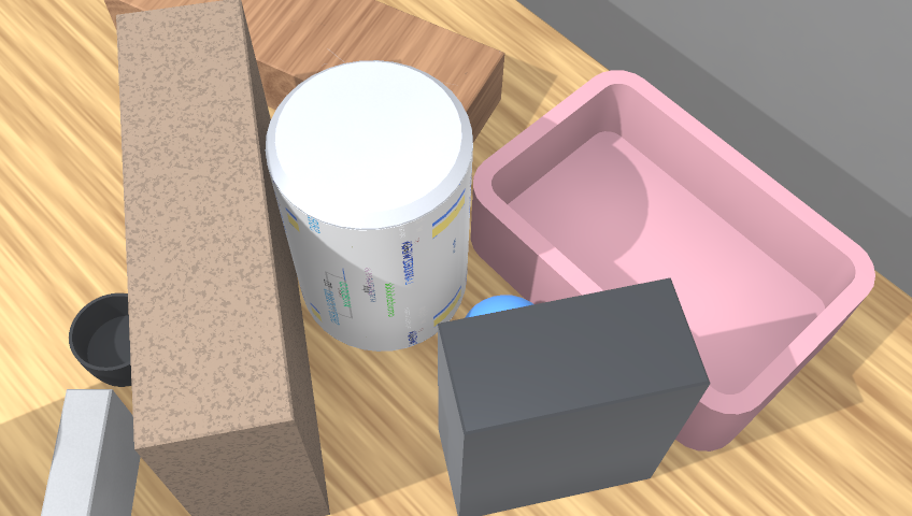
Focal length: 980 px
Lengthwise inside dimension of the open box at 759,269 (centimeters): 13.5
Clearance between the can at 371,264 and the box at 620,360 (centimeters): 3.8
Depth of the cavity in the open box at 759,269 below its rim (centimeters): 3.6
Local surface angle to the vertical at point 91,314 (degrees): 2
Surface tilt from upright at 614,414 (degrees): 0
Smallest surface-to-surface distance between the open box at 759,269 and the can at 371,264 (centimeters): 0.7
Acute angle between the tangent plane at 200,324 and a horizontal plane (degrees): 0
